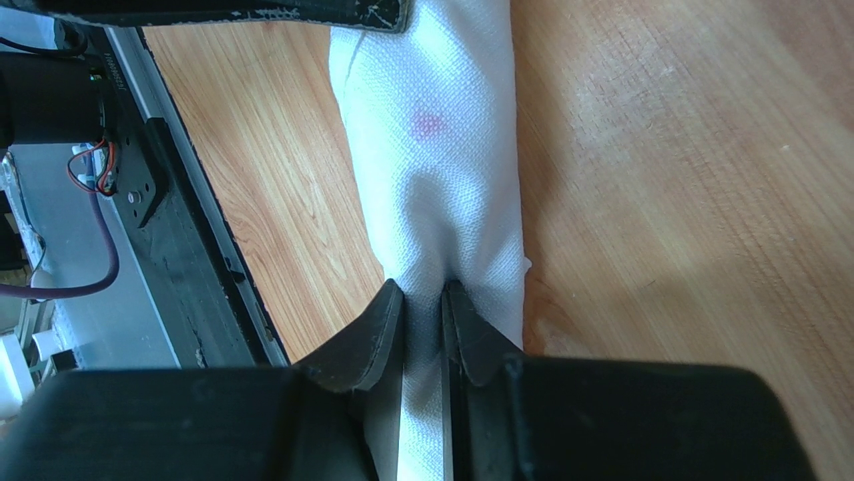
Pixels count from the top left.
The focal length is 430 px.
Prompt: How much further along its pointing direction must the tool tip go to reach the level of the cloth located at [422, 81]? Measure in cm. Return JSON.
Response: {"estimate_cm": 2.3}

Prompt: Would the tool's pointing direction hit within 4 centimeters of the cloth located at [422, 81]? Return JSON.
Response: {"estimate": false}

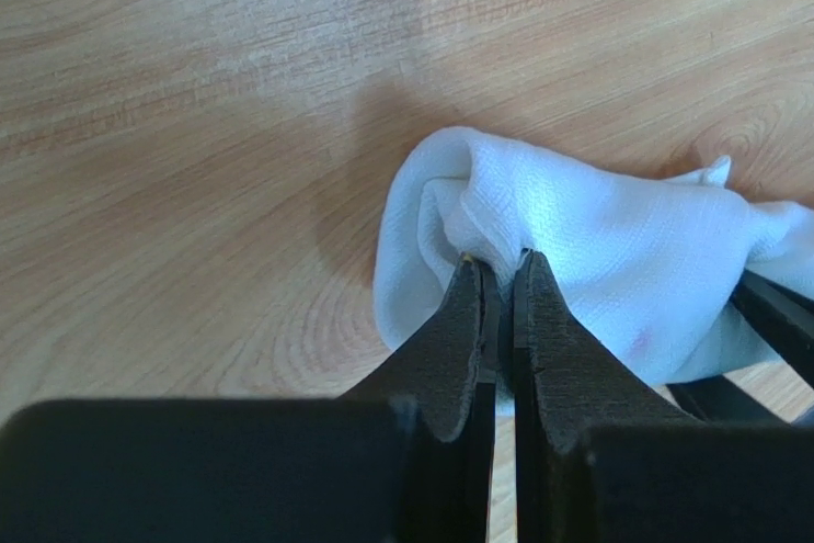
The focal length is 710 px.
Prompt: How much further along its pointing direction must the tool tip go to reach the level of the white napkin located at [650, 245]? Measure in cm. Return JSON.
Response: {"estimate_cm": 1.9}

